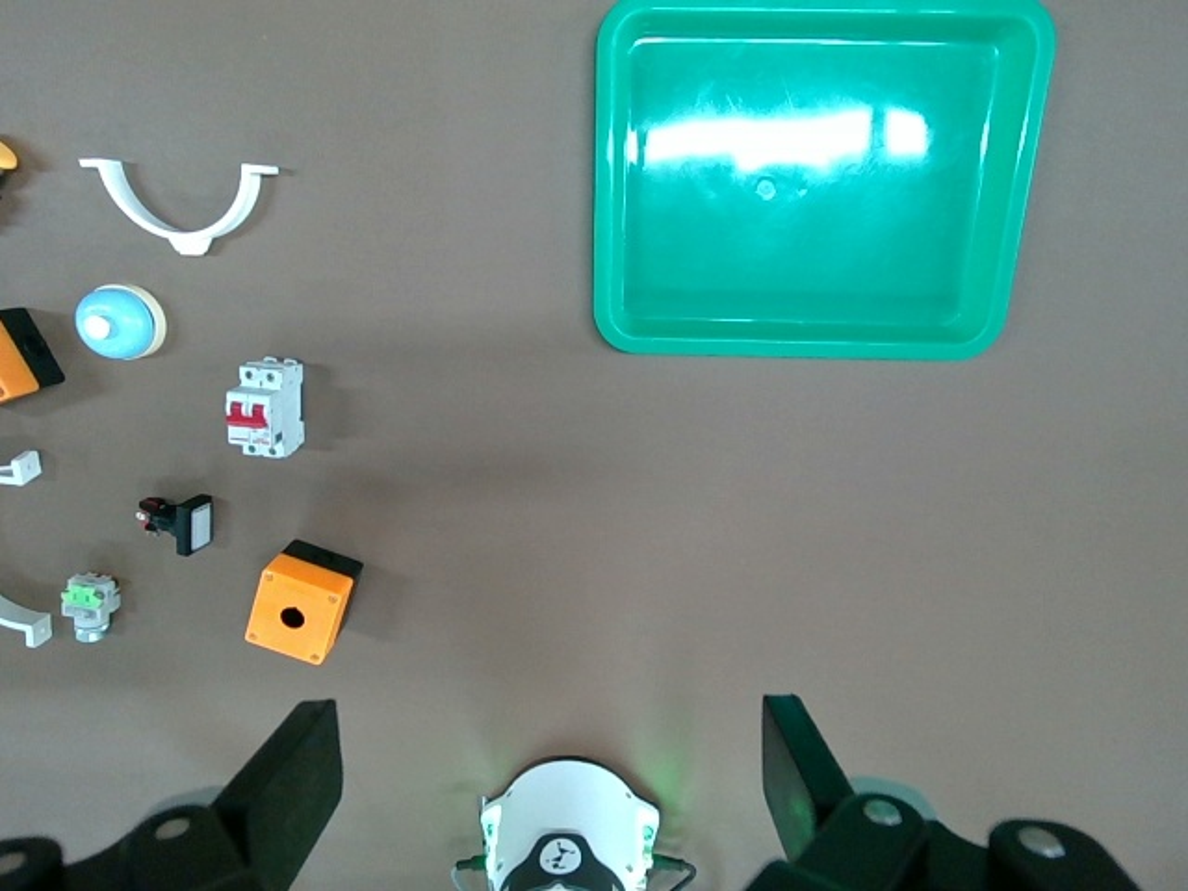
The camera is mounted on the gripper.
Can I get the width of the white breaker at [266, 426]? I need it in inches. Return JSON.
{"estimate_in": 2.5}

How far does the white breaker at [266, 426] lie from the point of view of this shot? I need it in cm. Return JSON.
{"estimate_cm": 57.7}

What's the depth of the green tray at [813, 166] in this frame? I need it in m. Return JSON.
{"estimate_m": 0.568}

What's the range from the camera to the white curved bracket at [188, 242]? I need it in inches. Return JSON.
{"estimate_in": 23.0}

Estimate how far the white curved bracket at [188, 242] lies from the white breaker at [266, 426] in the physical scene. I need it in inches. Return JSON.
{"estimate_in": 6.6}

